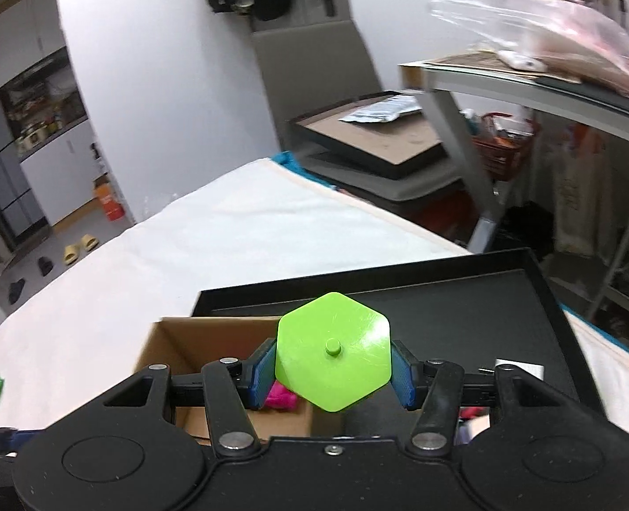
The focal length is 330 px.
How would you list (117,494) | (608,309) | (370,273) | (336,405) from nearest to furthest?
(117,494), (336,405), (370,273), (608,309)

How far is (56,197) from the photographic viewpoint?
204.0 centimetres

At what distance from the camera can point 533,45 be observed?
0.25 m

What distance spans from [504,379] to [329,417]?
0.566 feet

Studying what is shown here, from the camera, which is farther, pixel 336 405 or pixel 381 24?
pixel 381 24

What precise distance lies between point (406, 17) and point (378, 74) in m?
0.23

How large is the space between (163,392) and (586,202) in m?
0.68

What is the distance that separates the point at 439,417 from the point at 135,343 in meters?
0.43

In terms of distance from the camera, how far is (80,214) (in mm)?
2185

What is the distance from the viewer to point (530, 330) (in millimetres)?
278

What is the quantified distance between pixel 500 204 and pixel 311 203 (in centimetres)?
42.3

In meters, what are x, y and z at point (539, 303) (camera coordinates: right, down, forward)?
(0.245, 0.051, 0.296)

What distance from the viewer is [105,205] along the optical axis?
6.137 feet

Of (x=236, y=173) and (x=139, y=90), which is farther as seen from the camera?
(x=139, y=90)

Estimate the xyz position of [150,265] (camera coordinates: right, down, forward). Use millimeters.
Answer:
(-290, 16, 533)

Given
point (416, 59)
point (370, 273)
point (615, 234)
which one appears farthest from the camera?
point (416, 59)

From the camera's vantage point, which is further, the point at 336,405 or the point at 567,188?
the point at 567,188

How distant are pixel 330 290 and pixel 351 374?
0.828 ft

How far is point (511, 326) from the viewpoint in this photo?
288 mm

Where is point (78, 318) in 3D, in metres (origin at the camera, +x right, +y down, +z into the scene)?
(-0.417, 0.105, 0.462)

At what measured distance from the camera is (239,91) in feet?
4.98

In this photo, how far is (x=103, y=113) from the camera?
3.904ft

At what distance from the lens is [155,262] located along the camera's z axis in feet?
1.77
